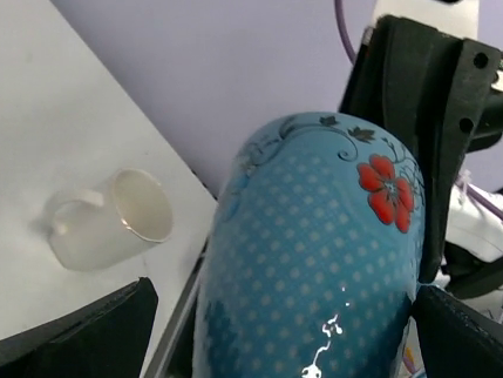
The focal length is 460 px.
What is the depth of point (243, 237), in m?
0.142
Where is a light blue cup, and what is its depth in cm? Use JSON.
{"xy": [310, 269], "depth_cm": 13.0}
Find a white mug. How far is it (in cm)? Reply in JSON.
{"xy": [107, 223], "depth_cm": 43.2}
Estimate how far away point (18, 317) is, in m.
0.418
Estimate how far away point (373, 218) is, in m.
0.143
